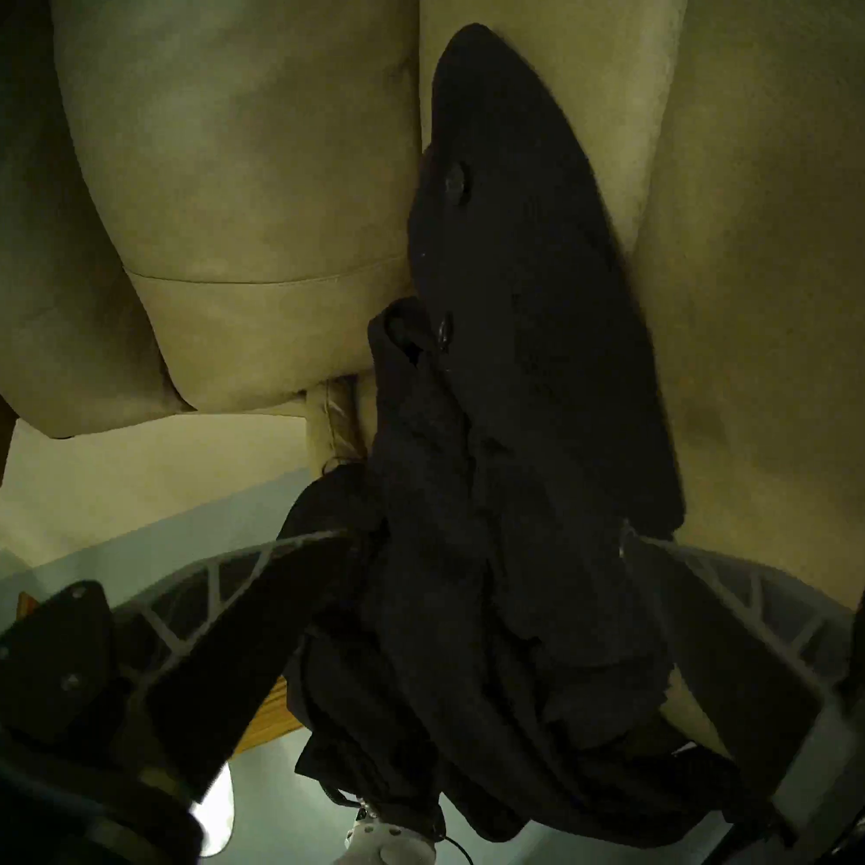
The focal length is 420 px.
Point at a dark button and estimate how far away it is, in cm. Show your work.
Pixel: (457, 184)
Opposite edges: (457, 161), (457, 206)
Size in the image = 206 − 161 = 45 px
Real size ≈ 2.4 cm
Depth = focal length × real size ÷ size in the image = 420 × 2.4 ÷ 45 = 22.4 cm
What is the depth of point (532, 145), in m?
0.18
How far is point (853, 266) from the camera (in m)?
0.09
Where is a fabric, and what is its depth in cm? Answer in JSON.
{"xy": [247, 136], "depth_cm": 30.7}
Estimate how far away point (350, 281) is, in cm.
43.1
